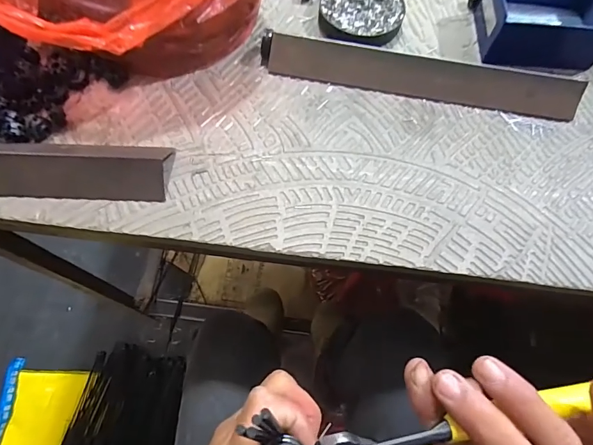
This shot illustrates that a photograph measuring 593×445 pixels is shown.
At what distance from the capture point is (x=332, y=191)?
1.073 ft

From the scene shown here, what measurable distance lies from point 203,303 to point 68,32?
0.782 m

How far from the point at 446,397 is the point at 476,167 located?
231 mm

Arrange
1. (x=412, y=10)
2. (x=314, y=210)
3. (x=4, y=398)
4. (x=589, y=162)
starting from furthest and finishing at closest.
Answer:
1. (x=4, y=398)
2. (x=412, y=10)
3. (x=589, y=162)
4. (x=314, y=210)

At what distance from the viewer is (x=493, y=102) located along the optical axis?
1.201 feet

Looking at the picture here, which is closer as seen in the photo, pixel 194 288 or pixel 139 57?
pixel 139 57

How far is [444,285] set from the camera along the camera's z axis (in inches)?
42.03

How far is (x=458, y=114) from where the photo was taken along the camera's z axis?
14.43 inches

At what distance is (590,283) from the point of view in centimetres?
30.3

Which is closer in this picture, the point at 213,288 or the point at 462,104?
the point at 462,104

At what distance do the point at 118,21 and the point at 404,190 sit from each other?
255 mm

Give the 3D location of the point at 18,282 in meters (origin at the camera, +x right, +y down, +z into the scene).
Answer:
(-0.780, 0.168, 1.088)

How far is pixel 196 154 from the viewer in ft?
1.105

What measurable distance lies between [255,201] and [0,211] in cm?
20.2

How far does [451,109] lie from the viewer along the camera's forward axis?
36.8 centimetres

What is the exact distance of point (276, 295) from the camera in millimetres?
906

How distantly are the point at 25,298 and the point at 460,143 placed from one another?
1.197 meters

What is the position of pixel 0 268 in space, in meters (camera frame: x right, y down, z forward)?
(-0.833, 0.131, 1.095)

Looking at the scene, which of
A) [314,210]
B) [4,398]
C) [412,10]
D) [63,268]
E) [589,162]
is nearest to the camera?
[314,210]

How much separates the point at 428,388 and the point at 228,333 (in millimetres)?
364

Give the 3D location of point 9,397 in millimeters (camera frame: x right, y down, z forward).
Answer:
(-705, 430, 950)

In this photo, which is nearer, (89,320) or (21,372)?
(21,372)

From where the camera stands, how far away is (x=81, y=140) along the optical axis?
0.339m
